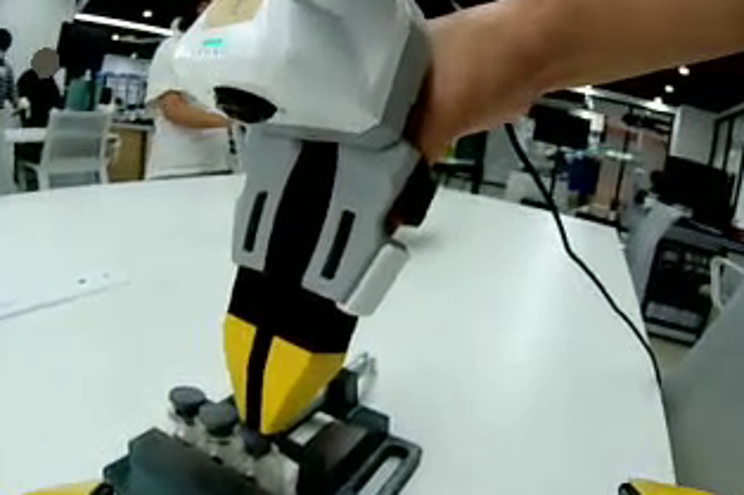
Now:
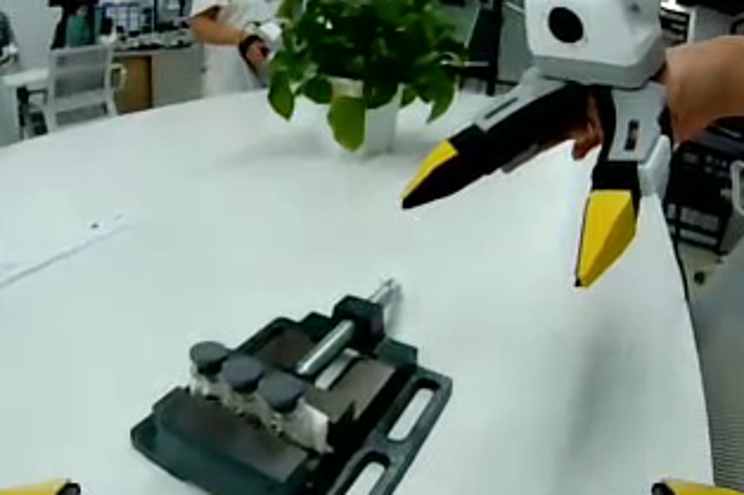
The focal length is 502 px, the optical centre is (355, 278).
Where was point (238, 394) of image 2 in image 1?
[213, 437]
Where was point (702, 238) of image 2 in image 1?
[681, 334]
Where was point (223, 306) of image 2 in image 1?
[198, 364]
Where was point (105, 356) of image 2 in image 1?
[84, 399]
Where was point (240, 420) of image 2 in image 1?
[213, 462]
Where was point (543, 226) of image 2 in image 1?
[519, 313]
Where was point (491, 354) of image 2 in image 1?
[462, 425]
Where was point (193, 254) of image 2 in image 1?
[176, 317]
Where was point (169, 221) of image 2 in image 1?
[155, 285]
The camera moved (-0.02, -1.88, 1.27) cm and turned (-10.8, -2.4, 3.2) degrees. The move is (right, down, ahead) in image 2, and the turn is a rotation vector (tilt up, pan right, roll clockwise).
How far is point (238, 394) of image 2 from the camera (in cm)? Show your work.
Match in image 1: (213, 437)
Lens distortion: too large to triangulate
Depth by eye ≈ 22.0 cm
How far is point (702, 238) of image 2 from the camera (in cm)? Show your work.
Match in image 1: (681, 334)
Lens distortion: too large to triangulate
Depth by eye ≈ 247.7 cm
